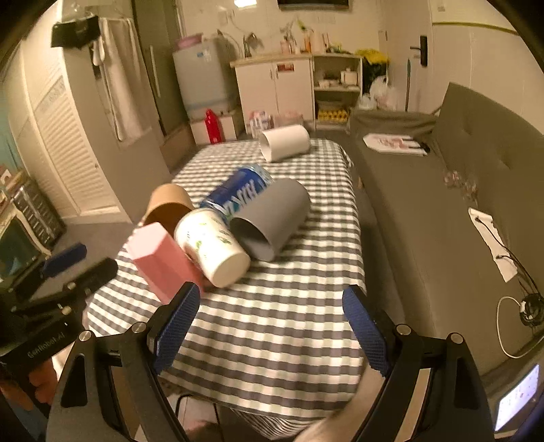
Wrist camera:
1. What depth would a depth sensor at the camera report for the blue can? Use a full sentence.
The distance from the camera to the blue can is 0.300 m.
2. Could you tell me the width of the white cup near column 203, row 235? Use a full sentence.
The white cup near column 203, row 235 has a width of 0.053 m.
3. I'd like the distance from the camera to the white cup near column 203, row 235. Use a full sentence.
From the lens, the white cup near column 203, row 235 is about 0.229 m away.
